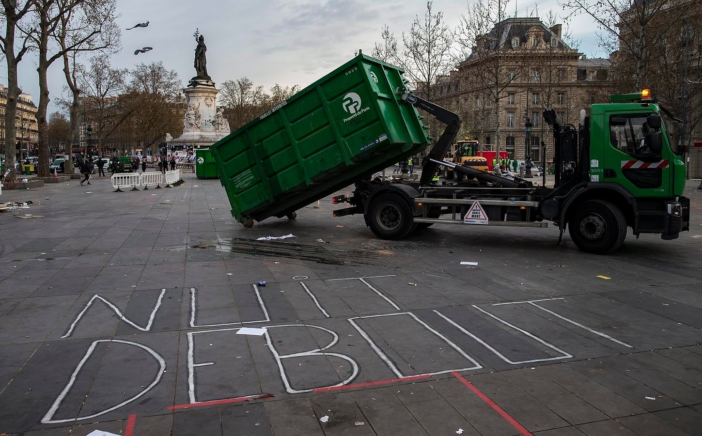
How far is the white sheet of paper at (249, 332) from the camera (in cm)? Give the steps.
Endpoints: (237, 331), (265, 332)
Actual size ≈ 32.5 cm
Size in pixels = sqrt((265 - 237)^2 + (332 - 331)^2) = 28 px
Focal length ≈ 540 px
Depth = focal length * actual size / size in pixels = 540 * 32.5 / 28 = 626.8 cm
